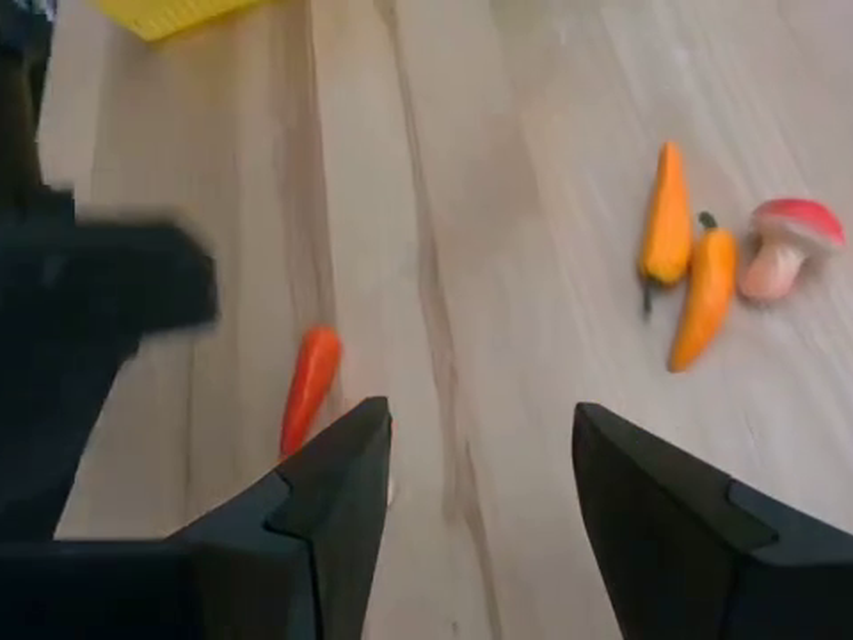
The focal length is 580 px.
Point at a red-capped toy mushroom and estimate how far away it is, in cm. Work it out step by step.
Position in the image: (798, 230)
Edge pixels: (754, 213), (800, 268)
Span in the image = sqrt((800 - 754)^2 + (268 - 213)^2) = 72 px
Actual span: about 2.3 cm
Depth = focal length * actual span / span in the image = 580 * 2.3 / 72 = 18.5 cm
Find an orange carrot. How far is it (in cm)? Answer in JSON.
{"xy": [320, 349], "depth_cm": 22.9}
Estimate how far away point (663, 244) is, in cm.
20.4
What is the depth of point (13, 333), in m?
0.082
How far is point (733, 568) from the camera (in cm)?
5.9
